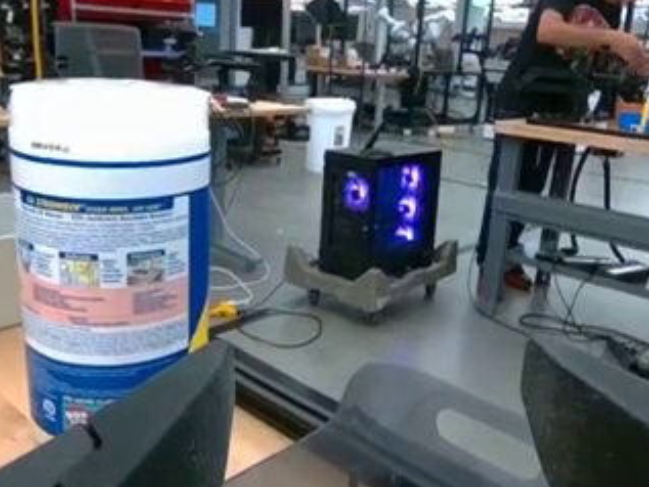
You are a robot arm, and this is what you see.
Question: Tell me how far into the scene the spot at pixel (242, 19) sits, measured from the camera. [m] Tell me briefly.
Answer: The spot at pixel (242, 19) sits about 4.98 m away.

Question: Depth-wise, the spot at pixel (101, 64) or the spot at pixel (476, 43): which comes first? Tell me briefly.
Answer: That's the spot at pixel (101, 64).

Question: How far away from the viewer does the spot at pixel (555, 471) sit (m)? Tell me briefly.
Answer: The depth is 0.09 m.

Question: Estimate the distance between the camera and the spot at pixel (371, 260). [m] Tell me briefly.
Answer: 2.43 m, roughly.

